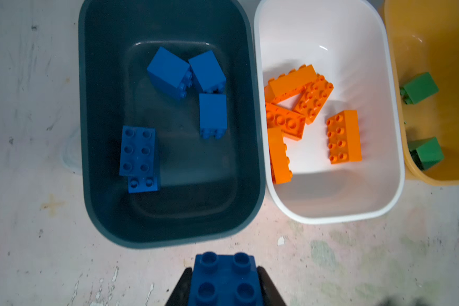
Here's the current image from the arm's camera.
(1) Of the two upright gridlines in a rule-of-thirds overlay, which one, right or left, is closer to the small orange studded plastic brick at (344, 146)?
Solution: right
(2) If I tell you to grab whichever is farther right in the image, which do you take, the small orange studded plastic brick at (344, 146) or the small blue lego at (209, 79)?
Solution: the small orange studded plastic brick
